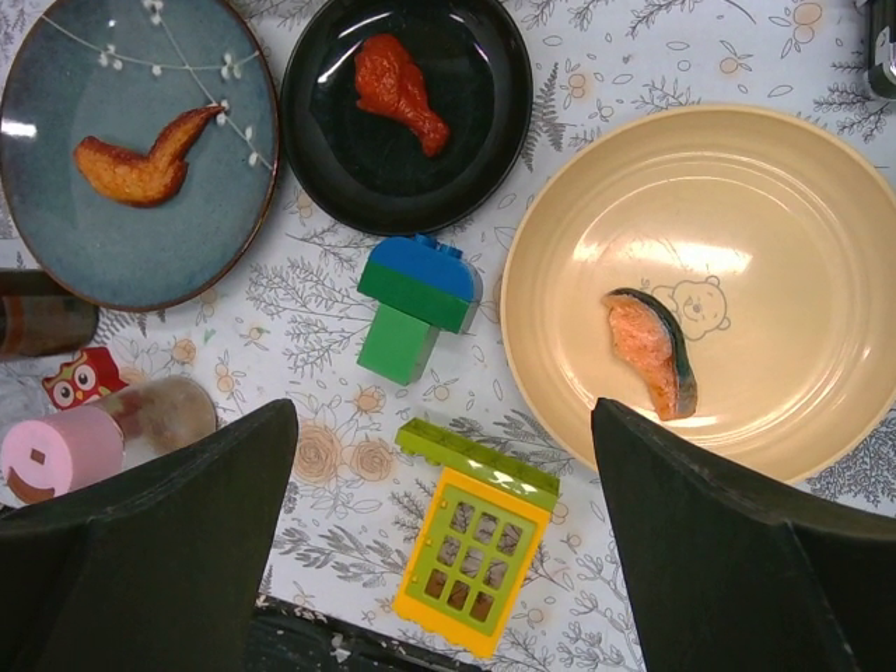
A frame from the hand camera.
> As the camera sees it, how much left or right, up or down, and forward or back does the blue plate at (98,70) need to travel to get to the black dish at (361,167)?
181 millimetres to the right, 76 millimetres down, 31 millimetres back
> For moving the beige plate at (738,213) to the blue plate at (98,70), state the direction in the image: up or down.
up
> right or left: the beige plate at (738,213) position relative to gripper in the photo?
right
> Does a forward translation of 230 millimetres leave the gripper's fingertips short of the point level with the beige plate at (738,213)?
no
